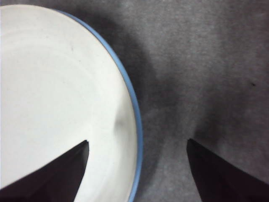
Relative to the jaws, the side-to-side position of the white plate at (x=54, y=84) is 7.1 cm left.
